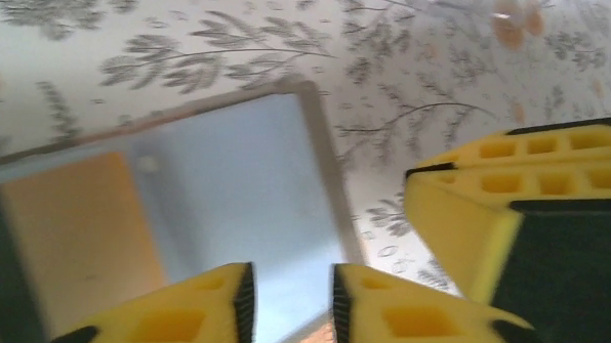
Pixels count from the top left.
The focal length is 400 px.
> Determine the left-right offset of the orange credit card @ (x=78, y=227) from the fingertips. Tell me briefly.
0.067 m left or so.
> Still short of the orange credit card @ (x=78, y=227) after the jaws advance 0.041 m straight ahead? Yes or no?
no
